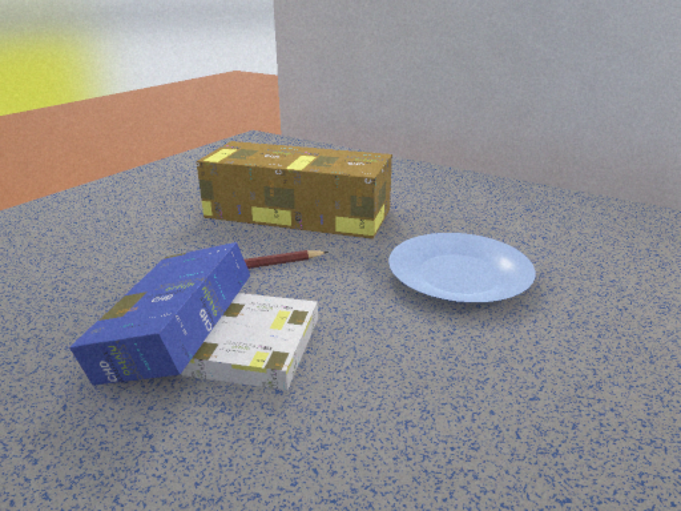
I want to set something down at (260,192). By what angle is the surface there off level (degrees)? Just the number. 90
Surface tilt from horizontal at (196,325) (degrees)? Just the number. 73
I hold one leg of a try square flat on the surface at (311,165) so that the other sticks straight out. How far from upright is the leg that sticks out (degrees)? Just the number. 1
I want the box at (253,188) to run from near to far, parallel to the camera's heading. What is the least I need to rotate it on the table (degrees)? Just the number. 73
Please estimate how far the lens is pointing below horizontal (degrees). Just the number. 28
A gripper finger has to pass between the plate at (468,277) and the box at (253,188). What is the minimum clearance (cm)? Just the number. 4.8
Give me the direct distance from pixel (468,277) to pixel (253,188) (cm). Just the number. 27.6
